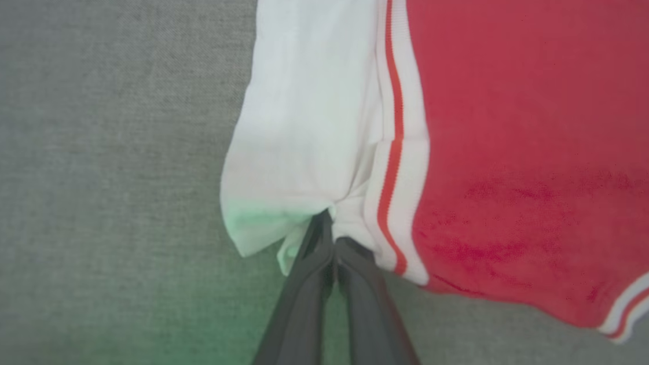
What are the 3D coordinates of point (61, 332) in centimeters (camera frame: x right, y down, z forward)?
(-8.9, 5.1, 9.4)

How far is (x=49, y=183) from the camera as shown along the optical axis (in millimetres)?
108

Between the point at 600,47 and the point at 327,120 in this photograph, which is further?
the point at 600,47

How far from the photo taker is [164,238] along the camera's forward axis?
4.07 inches

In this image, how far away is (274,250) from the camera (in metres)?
0.10

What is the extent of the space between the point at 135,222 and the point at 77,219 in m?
0.02

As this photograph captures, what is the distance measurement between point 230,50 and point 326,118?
0.184ft

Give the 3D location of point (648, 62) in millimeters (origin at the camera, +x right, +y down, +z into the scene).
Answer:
(183, -69, 139)

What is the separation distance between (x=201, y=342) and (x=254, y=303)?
0.02 meters

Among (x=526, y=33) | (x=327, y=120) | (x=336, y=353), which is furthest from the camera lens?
(x=526, y=33)

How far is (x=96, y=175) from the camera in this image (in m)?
0.11

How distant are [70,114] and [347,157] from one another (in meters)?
0.12

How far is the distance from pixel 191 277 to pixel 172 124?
6.1 centimetres

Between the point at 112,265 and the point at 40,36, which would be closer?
the point at 112,265

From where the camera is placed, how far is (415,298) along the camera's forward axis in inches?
3.85

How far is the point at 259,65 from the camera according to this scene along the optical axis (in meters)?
0.13

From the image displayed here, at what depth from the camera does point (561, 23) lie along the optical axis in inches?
5.64

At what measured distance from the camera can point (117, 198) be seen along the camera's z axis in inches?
4.22

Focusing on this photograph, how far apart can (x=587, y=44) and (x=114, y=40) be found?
24.1 cm

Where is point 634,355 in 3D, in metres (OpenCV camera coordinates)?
(0.126, 0.071, 0.098)

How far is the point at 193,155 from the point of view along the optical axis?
11.3 centimetres

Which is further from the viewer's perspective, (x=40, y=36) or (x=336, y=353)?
(x=40, y=36)

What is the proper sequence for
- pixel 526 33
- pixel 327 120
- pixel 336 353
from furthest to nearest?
pixel 526 33 > pixel 327 120 > pixel 336 353
